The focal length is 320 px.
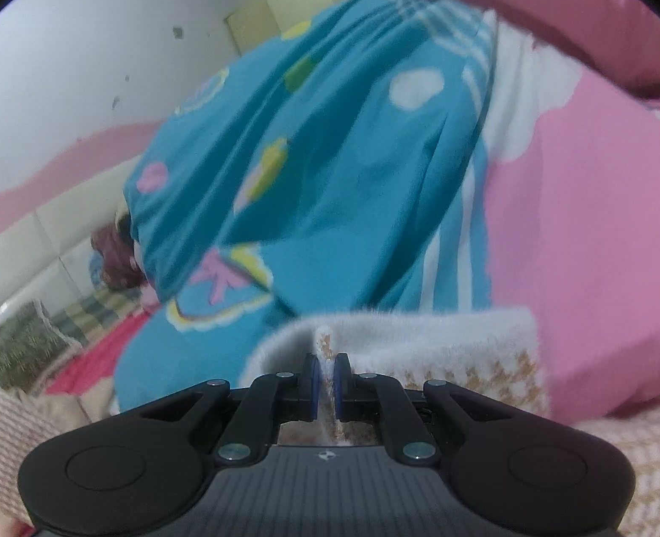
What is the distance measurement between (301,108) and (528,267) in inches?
10.49

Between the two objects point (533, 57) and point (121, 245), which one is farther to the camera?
point (121, 245)

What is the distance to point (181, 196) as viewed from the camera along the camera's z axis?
0.38 meters

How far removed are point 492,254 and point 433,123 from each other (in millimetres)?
115

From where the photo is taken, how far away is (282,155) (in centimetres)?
30.7

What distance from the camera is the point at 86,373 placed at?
45.8 centimetres

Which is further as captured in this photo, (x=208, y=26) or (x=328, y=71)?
(x=208, y=26)

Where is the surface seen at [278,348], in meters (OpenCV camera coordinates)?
(-0.022, 0.034, 0.133)

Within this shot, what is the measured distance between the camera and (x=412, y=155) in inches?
8.74

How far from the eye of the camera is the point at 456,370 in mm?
120

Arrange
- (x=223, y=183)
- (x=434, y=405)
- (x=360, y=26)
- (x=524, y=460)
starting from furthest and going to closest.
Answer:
(x=223, y=183)
(x=360, y=26)
(x=434, y=405)
(x=524, y=460)

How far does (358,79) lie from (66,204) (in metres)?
1.01

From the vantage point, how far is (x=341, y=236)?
24.7 cm

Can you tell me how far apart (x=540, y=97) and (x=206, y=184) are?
0.38 m

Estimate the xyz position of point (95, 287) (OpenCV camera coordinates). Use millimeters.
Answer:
(-721, 47, 787)

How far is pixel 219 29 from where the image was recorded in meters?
1.40

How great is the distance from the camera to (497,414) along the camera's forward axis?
7.1 centimetres

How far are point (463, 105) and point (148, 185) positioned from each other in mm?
431

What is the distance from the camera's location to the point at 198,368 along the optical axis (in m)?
0.20

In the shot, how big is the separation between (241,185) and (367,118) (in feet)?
0.55

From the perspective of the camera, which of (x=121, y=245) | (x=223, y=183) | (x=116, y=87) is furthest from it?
(x=116, y=87)

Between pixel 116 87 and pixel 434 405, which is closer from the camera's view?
pixel 434 405

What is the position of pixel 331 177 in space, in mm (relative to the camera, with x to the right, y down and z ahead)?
(1, -87, 298)
